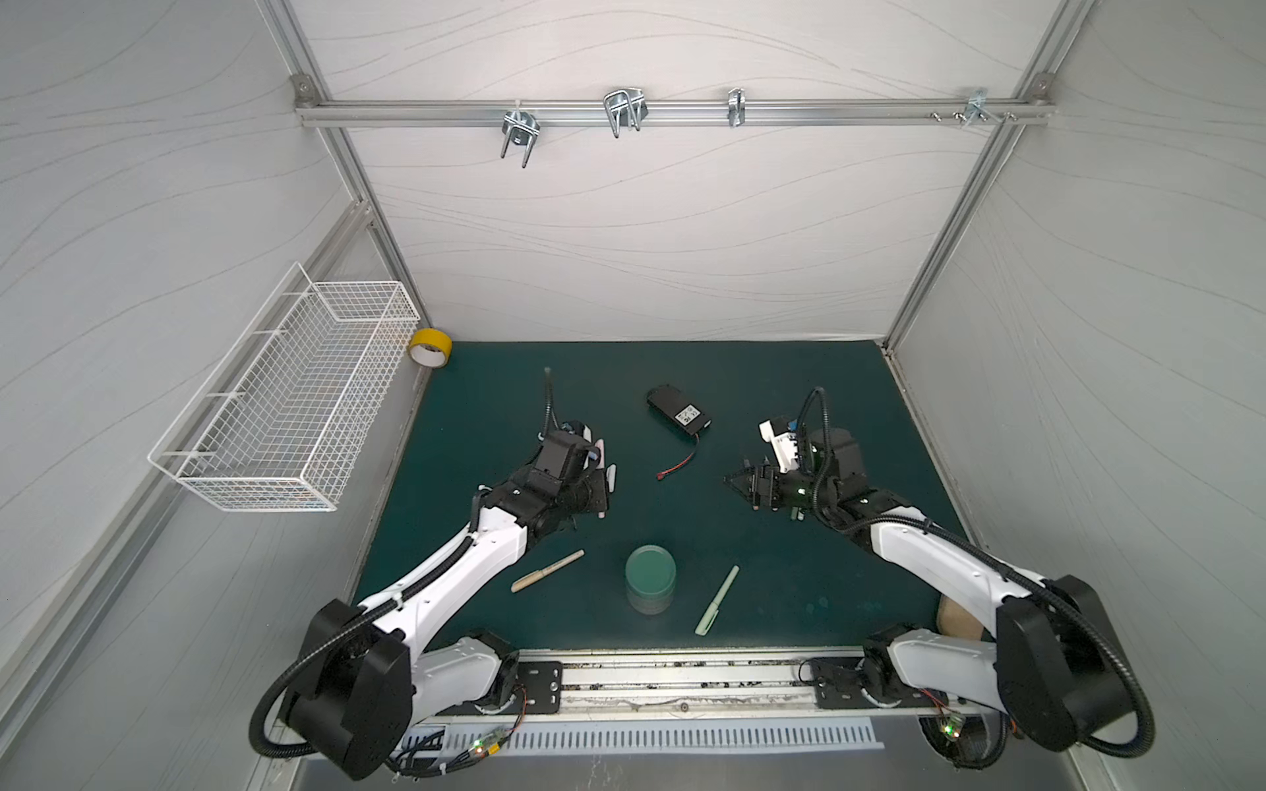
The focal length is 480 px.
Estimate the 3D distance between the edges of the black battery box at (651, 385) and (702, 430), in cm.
15.9
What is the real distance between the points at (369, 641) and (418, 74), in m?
0.84
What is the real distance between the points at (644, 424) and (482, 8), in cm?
80.3
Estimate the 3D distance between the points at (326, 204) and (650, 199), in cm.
59.1
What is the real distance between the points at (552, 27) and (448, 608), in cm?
82.4
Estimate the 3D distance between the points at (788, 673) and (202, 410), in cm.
92.6
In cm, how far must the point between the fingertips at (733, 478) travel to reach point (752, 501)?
8.8
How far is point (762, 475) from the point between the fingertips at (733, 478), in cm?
9.0
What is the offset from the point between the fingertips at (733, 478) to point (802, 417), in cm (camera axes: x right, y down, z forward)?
9.0, -11.3, -9.5
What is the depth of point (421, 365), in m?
1.19
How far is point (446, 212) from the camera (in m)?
0.99
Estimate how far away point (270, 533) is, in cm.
72.0
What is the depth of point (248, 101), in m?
0.70
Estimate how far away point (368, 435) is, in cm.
67.4
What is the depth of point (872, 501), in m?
0.65
